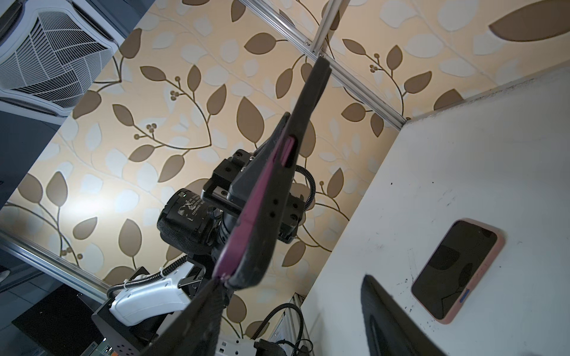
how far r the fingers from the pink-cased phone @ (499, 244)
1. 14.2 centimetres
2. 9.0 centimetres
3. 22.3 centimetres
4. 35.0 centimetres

4. 35.0 centimetres

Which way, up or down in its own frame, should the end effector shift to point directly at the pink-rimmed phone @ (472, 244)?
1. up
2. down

2. down

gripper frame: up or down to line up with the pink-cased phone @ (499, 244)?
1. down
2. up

1. down

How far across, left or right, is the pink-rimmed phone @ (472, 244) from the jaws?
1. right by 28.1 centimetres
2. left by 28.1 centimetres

1. right by 28.1 centimetres

